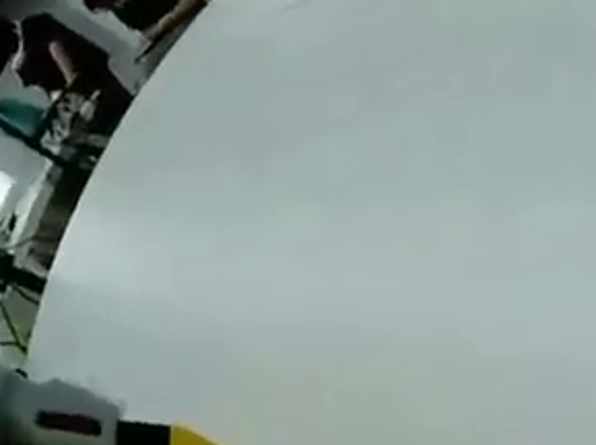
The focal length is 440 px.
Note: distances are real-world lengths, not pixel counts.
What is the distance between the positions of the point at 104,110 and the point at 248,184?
204.6cm

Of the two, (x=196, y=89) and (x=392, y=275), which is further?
(x=196, y=89)

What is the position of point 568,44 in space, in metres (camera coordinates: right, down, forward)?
(0.128, -0.106, 0.188)

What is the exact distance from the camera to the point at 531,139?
0.557 ft

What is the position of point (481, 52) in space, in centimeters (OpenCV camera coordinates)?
(9.4, -10.4, 22.4)

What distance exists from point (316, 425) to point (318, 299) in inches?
2.30

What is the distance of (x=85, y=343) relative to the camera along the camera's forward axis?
16.24 inches

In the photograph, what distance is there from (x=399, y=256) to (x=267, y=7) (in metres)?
0.51

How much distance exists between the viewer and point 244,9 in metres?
0.65

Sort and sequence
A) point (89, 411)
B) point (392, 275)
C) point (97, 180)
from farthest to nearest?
point (97, 180) > point (392, 275) > point (89, 411)

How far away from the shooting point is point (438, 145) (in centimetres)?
20.3

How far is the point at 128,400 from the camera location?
0.29m

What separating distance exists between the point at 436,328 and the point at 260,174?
0.18m

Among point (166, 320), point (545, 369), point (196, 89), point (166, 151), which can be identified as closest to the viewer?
point (545, 369)

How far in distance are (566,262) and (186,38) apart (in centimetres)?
89.4

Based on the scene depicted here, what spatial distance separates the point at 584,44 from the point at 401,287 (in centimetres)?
16.2

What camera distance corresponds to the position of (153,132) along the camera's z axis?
0.57 metres

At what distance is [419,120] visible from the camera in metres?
0.22

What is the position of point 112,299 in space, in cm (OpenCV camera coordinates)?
(-18.4, 6.0, 39.6)

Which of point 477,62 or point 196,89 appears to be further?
point 196,89

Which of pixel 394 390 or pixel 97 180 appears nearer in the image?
pixel 394 390

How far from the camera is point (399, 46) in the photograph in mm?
280

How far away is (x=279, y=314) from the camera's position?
0.21 m
